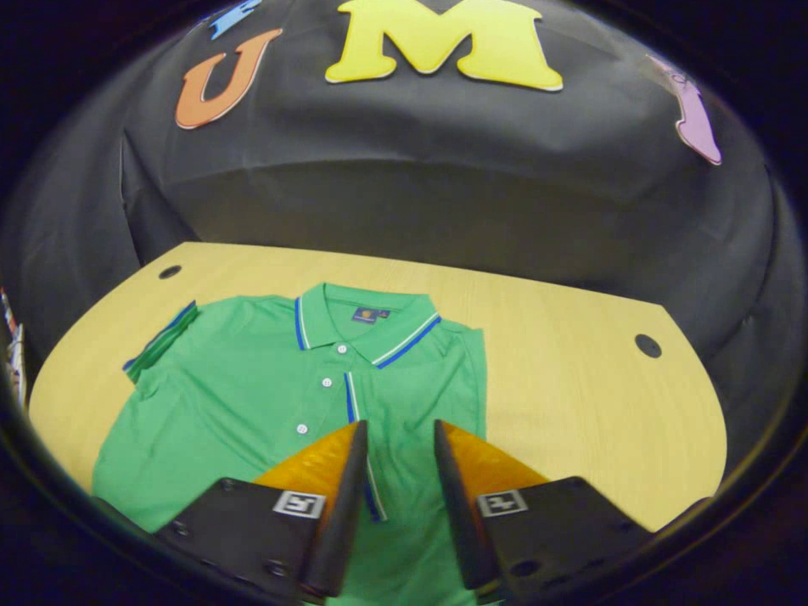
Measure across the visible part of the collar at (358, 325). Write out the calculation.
Physical span ~ 15.3 cm
Opposite edges: (295, 318), (426, 334)
Span in the image = sqrt((426 - 295)**2 + (334 - 318)**2) = 132 px
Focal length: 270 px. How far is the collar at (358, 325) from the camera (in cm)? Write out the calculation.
Distance = focal length * physical span / span in the image = 270 * 15.3 / 132 = 31.3 cm
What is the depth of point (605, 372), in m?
0.245
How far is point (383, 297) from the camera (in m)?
0.351
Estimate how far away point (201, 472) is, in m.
0.130
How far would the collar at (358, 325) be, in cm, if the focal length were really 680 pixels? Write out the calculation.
Distance = focal length * physical span / span in the image = 680 * 15.3 / 132 = 78.8 cm
